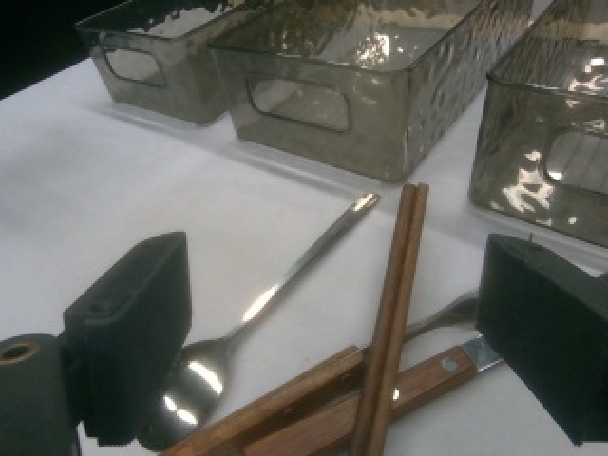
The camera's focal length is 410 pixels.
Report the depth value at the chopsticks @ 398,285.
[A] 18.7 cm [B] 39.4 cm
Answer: A
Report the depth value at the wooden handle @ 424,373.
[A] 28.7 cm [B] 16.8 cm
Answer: B
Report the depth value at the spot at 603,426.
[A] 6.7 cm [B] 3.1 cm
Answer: A
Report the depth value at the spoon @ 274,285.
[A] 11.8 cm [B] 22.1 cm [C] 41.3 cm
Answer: B
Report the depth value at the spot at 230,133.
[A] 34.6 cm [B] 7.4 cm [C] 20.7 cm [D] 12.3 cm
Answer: A
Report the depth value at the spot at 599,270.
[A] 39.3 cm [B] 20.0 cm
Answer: B
